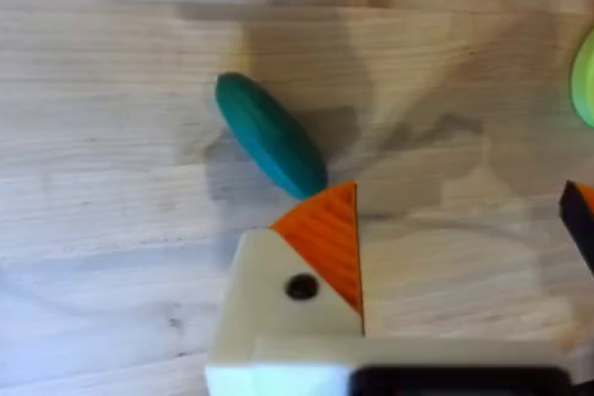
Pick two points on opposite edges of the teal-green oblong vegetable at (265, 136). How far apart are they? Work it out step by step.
Real size ≈ 3.3 cm
Opposite edges: (248, 153), (290, 114)
Size in the image = sqrt((290 - 248)^2 + (153 - 114)^2) = 57 px
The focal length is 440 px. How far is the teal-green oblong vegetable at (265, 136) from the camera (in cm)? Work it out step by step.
Depth = focal length * real size / size in the image = 440 * 3.3 / 57 = 25.5 cm
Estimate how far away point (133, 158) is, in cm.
25.4
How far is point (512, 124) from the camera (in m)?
0.328
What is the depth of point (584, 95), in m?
0.322
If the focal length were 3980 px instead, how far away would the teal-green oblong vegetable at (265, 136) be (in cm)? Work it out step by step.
Depth = focal length * real size / size in the image = 3980 * 3.3 / 57 = 230.4 cm
